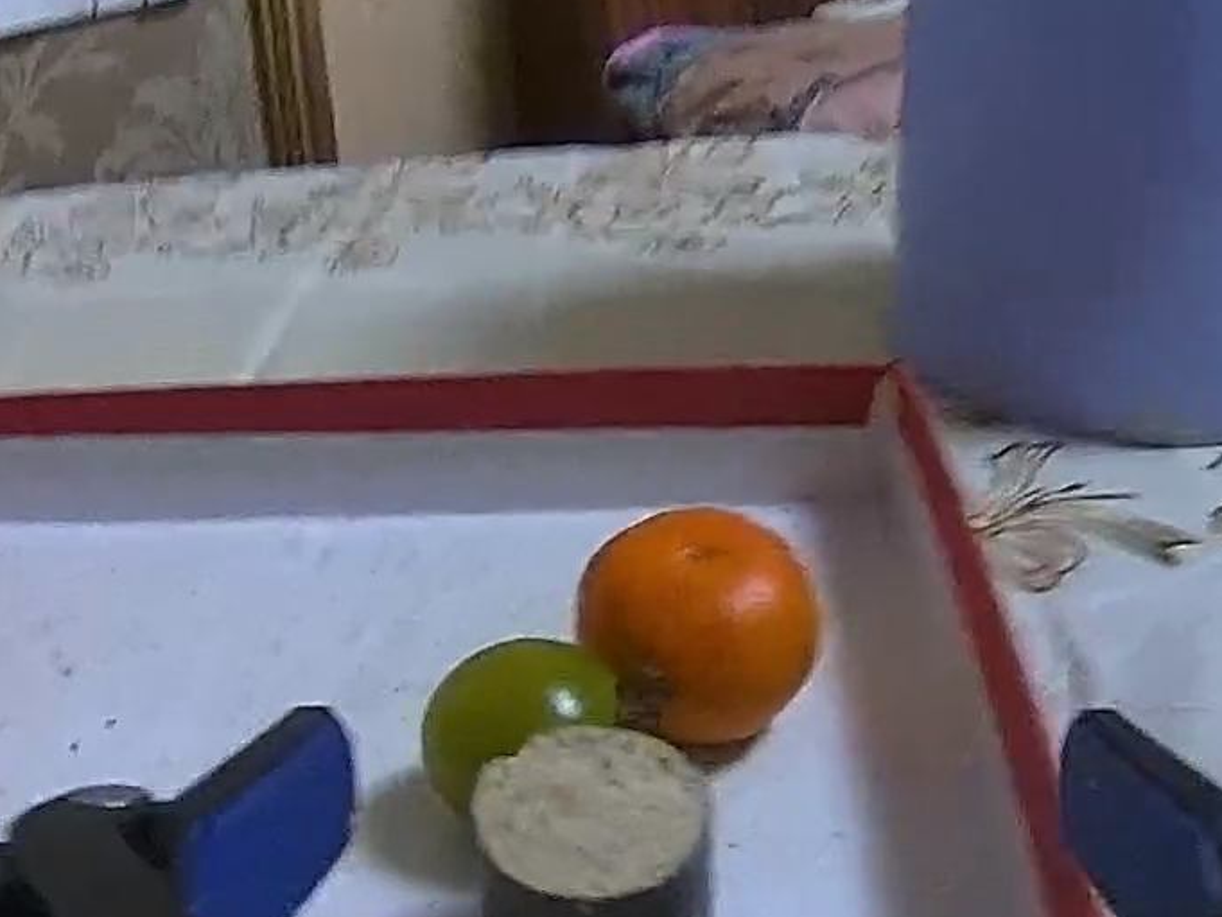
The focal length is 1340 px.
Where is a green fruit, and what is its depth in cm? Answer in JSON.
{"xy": [508, 693], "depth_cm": 20.6}
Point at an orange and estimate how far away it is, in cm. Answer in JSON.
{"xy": [698, 605], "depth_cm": 22.3}
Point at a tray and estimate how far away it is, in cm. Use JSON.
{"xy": [99, 580], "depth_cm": 29.1}
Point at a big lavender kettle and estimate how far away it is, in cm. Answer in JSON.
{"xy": [1167, 126], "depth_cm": 32.0}
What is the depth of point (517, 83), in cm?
128.1
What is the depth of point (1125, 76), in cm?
32.0
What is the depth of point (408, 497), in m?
0.312
